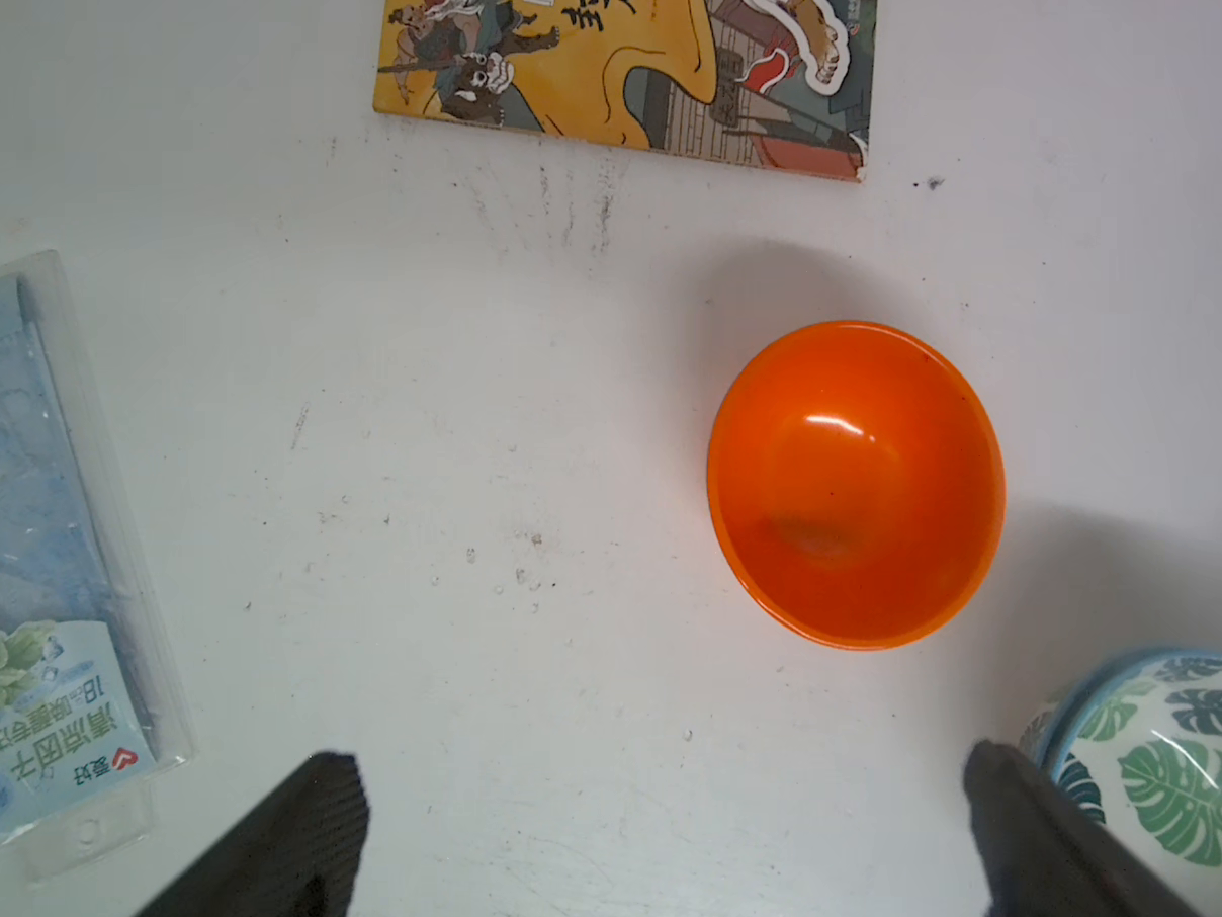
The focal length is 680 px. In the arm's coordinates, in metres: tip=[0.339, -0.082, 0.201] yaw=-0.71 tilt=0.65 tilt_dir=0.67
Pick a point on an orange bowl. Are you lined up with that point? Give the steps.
Orange bowl: pixel (852, 455)
Going straight down, the gripper lands at: (605, 605)
Offset right in the image ≈ 0.105 m
Offset up in the image ≈ 0.057 m
Image right, in the arm's axes = (cos(yaw), sin(yaw)) = (cos(-0.71), sin(-0.71)) = (0.758, -0.652)
Image up, in the arm's axes = (-sin(yaw), cos(yaw)) = (0.652, 0.758)
Move = offset right * image right + offset up * image up = 0.105 * (0.758, -0.652) + 0.057 * (0.652, 0.758) = (0.117, -0.025) m
Target = tip + move = (0.339, -0.082) + (0.117, -0.025) = (0.456, -0.107) m
Length of the move = sqrt(0.117^2 + (-0.025)^2) = 0.120 m
Lined up (within 0.02 m)? 0.120 >= 0.02, so no
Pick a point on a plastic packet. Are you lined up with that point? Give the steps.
Plastic packet: pixel (22, 628)
Going straight down, the gripper lands at: (605, 605)
Offset right in the image ≈ -0.219 m
Offset up in the image ≈ -0.004 m
Image right, in the arm's axes = (cos(yaw), sin(yaw)) = (cos(-0.71), sin(-0.71)) = (0.758, -0.652)
Image up, in the arm's axes = (-sin(yaw), cos(yaw)) = (0.652, 0.758)
Move = offset right * image right + offset up * image up = -0.219 * (0.758, -0.652) + (-0.004) * (0.652, 0.758) = (-0.169, 0.140) m
Target = tip + move = (0.339, -0.082) + (-0.169, 0.140) = (0.170, 0.058) m
Length of the move = sqrt((-0.169)^2 + 0.140^2) = 0.219 m
Lined up (within 0.02 m)? 0.219 >= 0.02, so no
